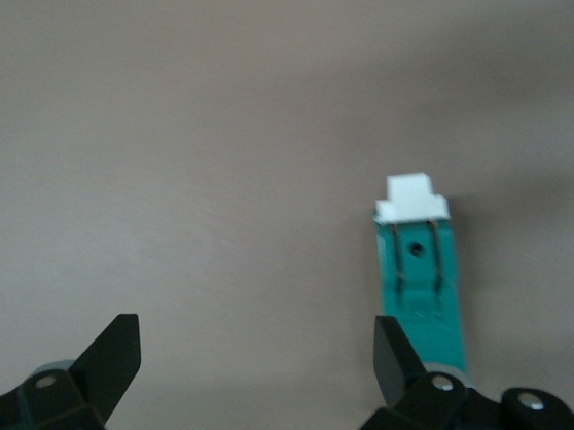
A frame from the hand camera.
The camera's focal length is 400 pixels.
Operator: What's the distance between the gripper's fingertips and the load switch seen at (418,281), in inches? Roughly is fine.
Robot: 4 in
